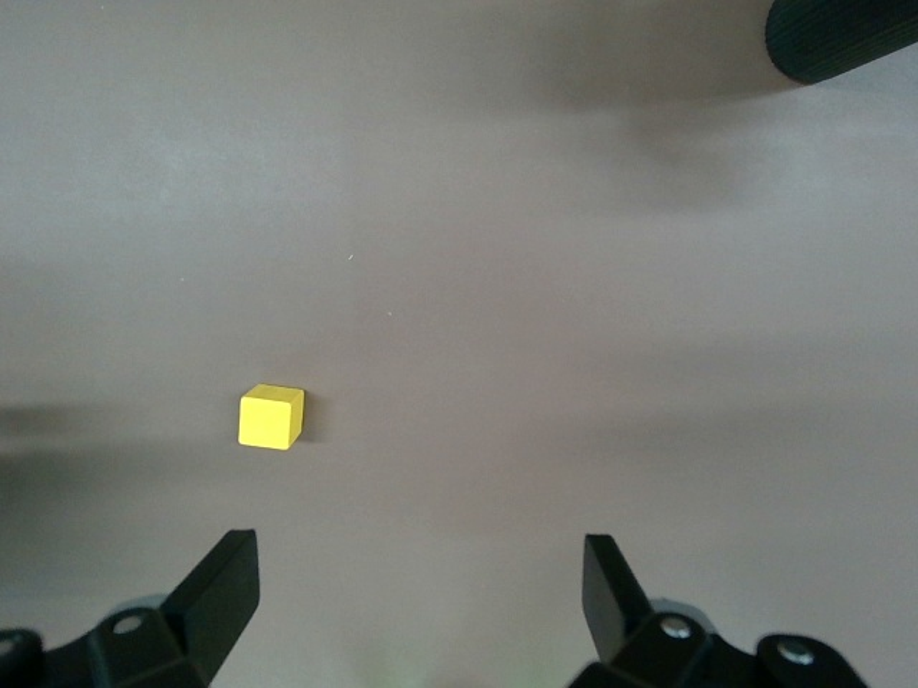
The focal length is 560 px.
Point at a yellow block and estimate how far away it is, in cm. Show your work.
Pixel: (268, 409)
Opposite edges: (267, 448), (275, 385)
Apparent size = sqrt((275 - 267)^2 + (448 - 385)^2) = 64 px
True size: about 6.3 cm
Depth = focal length * true size / apparent size = 560 * 6.3 / 64 = 55.1 cm
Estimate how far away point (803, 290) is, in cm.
56.4
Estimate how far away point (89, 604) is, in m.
0.629
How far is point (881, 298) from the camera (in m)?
0.566
